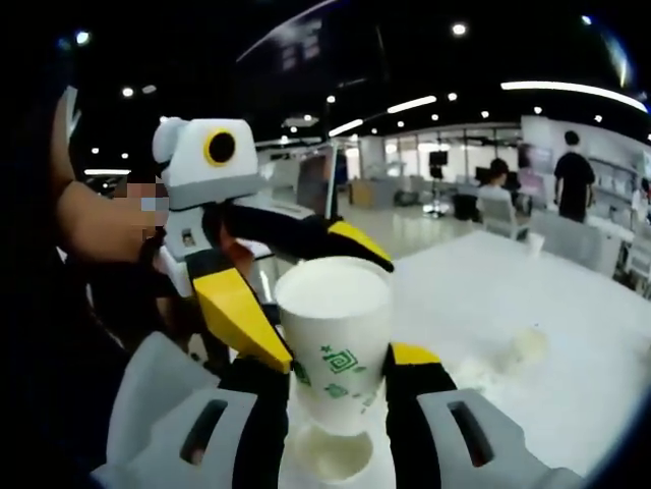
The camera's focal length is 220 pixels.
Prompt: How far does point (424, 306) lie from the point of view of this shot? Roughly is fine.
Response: It's about 59 centimetres away.

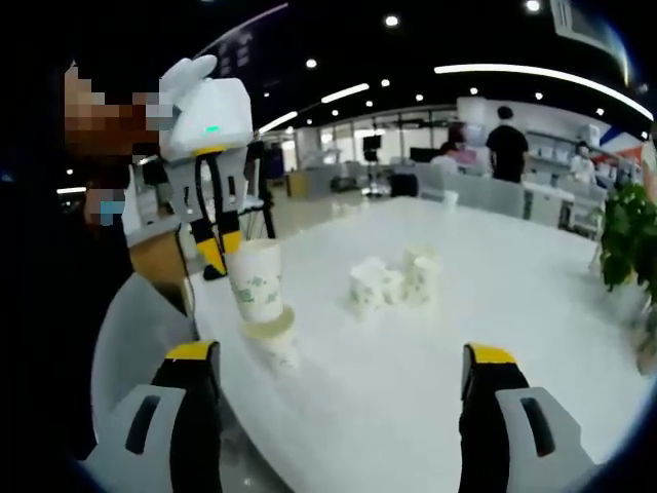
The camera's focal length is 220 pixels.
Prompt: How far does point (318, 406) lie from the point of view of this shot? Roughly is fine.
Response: It's about 23 centimetres away.

